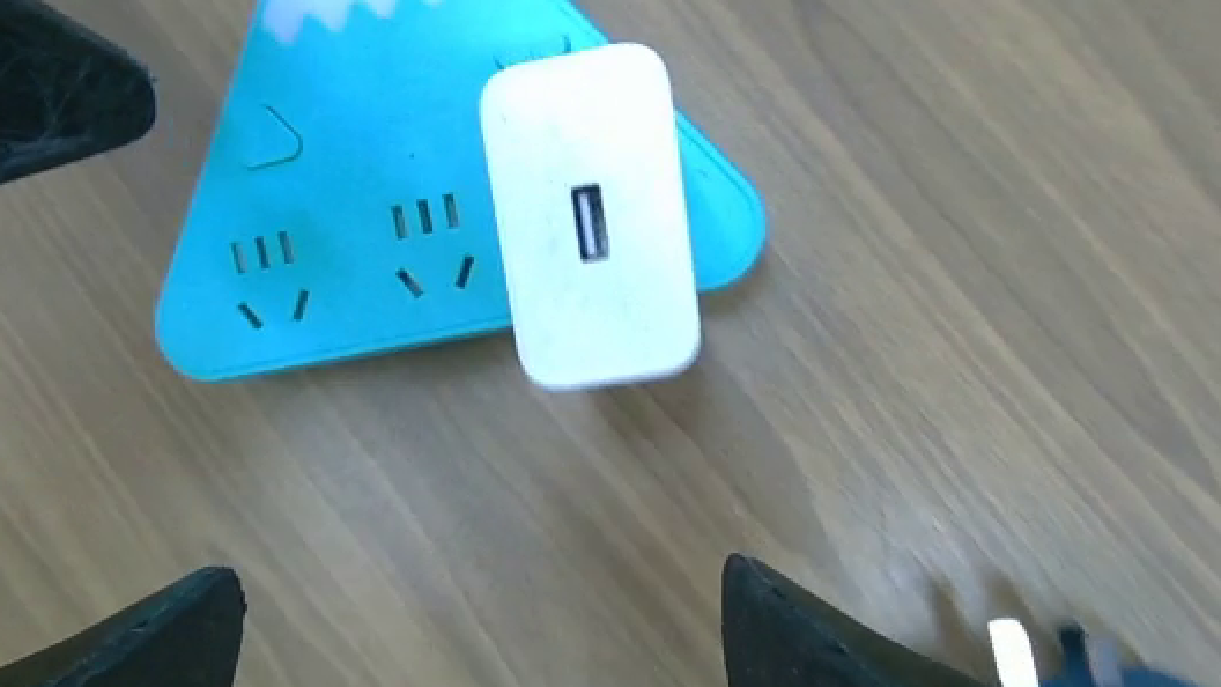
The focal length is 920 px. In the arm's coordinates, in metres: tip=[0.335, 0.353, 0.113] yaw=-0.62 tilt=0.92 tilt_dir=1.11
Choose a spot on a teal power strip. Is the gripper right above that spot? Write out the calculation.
Teal power strip: pixel (338, 232)
Spot straight below the gripper: (566, 547)
Offset right in the picture ≈ -0.048 m
Offset up in the picture ≈ 0.075 m
Picture right, in the arm's axes = (cos(yaw), sin(yaw)) = (cos(-0.62), sin(-0.62)) = (0.814, -0.581)
Picture up, in the arm's axes = (-sin(yaw), cos(yaw)) = (0.581, 0.814)
Move = offset right × picture right + offset up × picture up = -0.048 × (0.814, -0.581) + 0.075 × (0.581, 0.814) = (0.005, 0.089) m
Target = tip + move = (0.335, 0.353) + (0.005, 0.089) = (0.340, 0.442) m
Length of the move = √(0.005² + 0.089²) = 0.089 m
Lined up (within 0.02 m)? 0.089 ≥ 0.02, so no
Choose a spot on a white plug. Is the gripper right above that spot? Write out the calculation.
White plug: pixel (581, 123)
Spot straight below the gripper: (566, 547)
Offset right in the picture ≈ 0.018 m
Offset up in the picture ≈ 0.073 m
Picture right, in the arm's axes = (cos(yaw), sin(yaw)) = (cos(-0.62), sin(-0.62)) = (0.814, -0.581)
Picture up, in the arm's axes = (-sin(yaw), cos(yaw)) = (0.581, 0.814)
Move = offset right × picture right + offset up × picture up = 0.018 × (0.814, -0.581) + 0.073 × (0.581, 0.814) = (0.057, 0.049) m
Target = tip + move = (0.335, 0.353) + (0.057, 0.049) = (0.392, 0.402) m
Length of the move = √(0.057² + 0.049²) = 0.075 m
Lined up (within 0.02 m)? 0.075 ≥ 0.02, so no
